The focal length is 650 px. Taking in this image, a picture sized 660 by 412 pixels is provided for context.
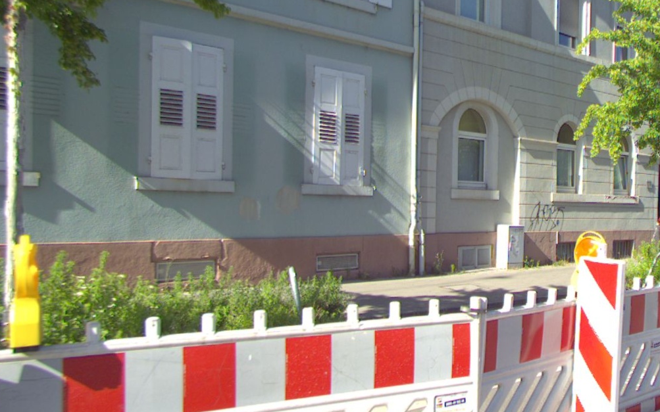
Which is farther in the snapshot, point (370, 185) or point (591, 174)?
point (591, 174)

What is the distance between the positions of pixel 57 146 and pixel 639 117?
12.2 m

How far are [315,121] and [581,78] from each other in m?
8.13

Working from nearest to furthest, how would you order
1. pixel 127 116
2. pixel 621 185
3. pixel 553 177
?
1. pixel 127 116
2. pixel 553 177
3. pixel 621 185

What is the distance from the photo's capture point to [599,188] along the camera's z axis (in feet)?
53.8

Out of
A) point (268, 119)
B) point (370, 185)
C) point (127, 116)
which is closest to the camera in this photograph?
point (127, 116)

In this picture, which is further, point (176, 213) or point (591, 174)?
point (591, 174)

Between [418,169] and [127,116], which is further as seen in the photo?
[418,169]

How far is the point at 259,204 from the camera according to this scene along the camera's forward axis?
1097 cm

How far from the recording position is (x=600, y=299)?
34.7 ft

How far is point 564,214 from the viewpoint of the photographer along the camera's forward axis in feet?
51.1

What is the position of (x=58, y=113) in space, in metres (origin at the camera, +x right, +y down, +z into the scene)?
(-3.51, -1.17, 9.30)

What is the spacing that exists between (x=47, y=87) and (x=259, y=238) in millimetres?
3631

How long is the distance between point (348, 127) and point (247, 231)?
2.64 m

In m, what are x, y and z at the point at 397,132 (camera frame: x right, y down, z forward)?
(1.30, -1.37, 12.56)

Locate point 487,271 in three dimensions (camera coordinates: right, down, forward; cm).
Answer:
(331, 132, 1340)

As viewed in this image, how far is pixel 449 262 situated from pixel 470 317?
472cm

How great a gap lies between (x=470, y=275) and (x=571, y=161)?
18.1ft

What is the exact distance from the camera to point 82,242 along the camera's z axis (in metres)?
9.45

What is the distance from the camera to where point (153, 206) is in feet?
32.9

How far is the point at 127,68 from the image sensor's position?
32.1 ft

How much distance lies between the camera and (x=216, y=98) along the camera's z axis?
34.5 ft

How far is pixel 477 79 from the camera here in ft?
45.3
